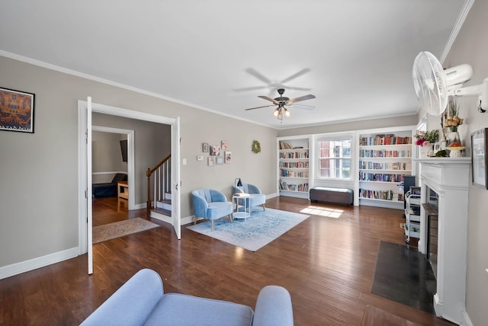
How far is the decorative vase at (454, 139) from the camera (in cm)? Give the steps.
Endpoints: (454, 131), (454, 147)
Actual size ≈ 13.5 cm
Size in the image = 147 - 131 = 16 px
Focal length ≈ 200 px
Distance = focal length · actual size / size in the image = 200 · 13.5 / 16 = 168.8 cm
